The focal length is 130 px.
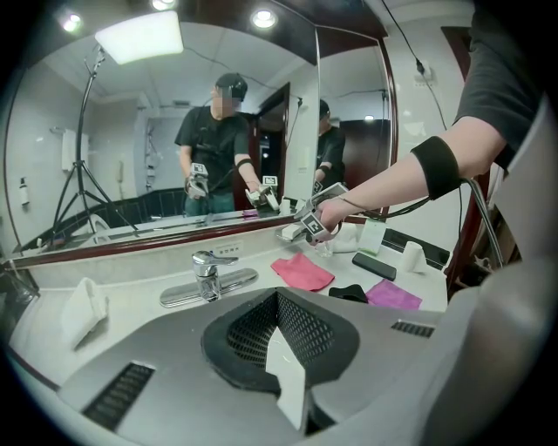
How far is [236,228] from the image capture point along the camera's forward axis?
39.5cm

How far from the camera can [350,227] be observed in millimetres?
523

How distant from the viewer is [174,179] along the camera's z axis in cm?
174.3

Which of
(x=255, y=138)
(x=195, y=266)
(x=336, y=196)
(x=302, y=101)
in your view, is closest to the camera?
(x=195, y=266)

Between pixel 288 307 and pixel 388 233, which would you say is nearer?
pixel 288 307

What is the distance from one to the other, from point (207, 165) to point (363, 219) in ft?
3.151

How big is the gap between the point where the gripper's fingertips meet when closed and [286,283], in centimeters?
26.6

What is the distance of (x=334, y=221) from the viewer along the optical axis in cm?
28.2

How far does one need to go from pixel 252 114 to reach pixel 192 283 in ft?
6.315

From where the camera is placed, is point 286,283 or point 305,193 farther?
point 305,193

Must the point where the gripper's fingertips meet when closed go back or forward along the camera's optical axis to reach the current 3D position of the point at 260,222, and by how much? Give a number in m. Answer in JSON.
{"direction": "forward", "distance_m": 0.330}

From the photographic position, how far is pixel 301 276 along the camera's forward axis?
0.347 m

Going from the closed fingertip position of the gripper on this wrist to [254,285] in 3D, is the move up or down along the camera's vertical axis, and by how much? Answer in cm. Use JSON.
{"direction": "down", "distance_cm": 12.2}

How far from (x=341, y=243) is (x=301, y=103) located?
103.2cm

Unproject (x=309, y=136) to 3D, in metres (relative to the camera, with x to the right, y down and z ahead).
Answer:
(0.234, -0.605, 0.831)

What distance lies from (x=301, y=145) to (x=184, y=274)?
3.433ft

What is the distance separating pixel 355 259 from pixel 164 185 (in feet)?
8.163

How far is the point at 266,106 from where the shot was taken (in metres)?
1.222

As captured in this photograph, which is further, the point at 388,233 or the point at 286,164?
the point at 286,164

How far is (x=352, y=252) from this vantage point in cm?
50.8

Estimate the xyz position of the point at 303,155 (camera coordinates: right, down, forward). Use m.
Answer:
(0.206, -0.489, 0.913)

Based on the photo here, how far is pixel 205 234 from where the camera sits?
0.345m

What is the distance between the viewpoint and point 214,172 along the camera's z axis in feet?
2.719

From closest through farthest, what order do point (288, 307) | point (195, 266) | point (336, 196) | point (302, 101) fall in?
point (288, 307), point (195, 266), point (336, 196), point (302, 101)

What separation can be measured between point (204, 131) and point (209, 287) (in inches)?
34.78

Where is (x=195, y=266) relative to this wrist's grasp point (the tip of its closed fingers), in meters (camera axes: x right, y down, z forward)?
(-0.180, 0.044, 0.139)

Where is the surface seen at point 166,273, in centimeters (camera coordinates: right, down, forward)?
(-32.0, 15.4, 30.6)
